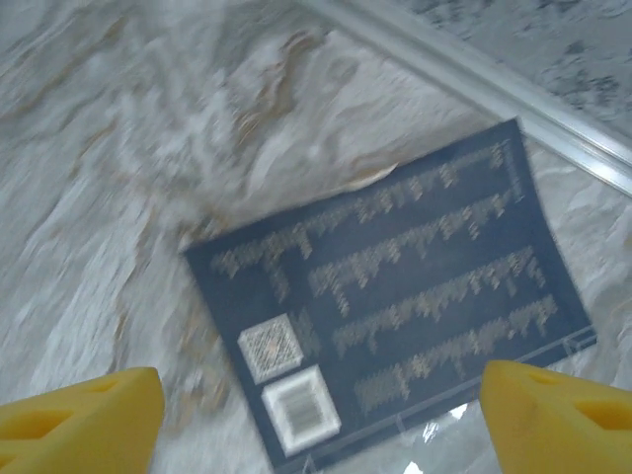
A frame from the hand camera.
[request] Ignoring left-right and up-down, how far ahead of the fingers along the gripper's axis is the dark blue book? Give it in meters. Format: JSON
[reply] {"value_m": 0.098}
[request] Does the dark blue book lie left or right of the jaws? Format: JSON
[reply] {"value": "right"}
